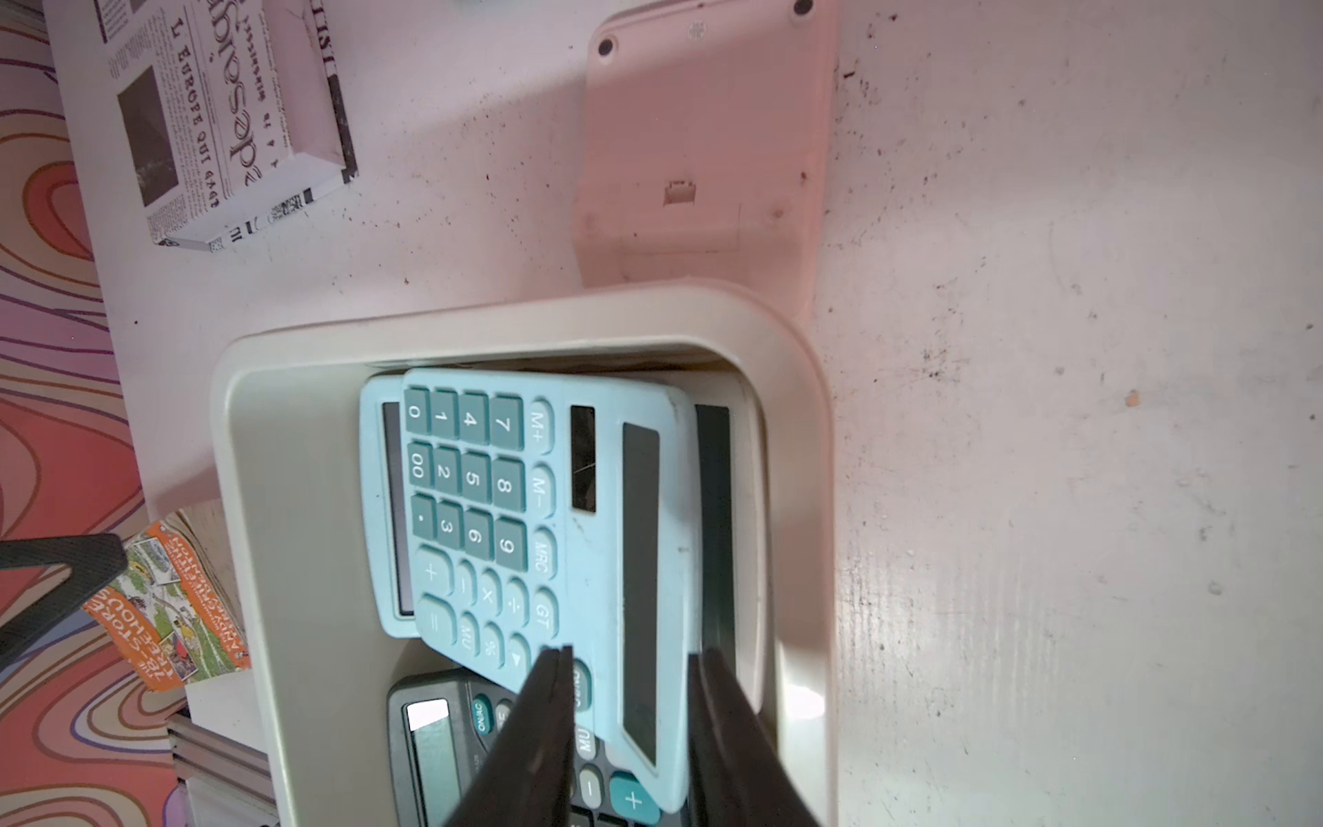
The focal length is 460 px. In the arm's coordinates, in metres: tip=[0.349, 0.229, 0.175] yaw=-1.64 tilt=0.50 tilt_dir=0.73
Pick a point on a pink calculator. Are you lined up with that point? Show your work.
Pink calculator: at (705, 144)
Spot straight below the gripper: (694, 586)
Offset right in the picture ≈ -0.024 m (as if seen from straight overhead; perspective puts the point's pixel right of the landing spot)
Offset up in the picture ≈ 0.151 m
Picture right, in the arm's axes = (cos(yaw), sin(yaw)) = (cos(-1.64), sin(-1.64)) = (-0.069, -0.998)
Picture up, in the arm's axes = (-sin(yaw), cos(yaw)) = (0.998, -0.069)
Move = offset right * picture right + offset up * picture up = -0.024 * (-0.069, -0.998) + 0.151 * (0.998, -0.069) = (0.152, 0.014) m
New position = tip + move = (0.349, 0.229) + (0.152, 0.014) = (0.501, 0.243) m
Distance to move = sqrt(0.152^2 + 0.014^2) = 0.153 m
Lined up (within 0.02 m)? 0.153 >= 0.02, so no
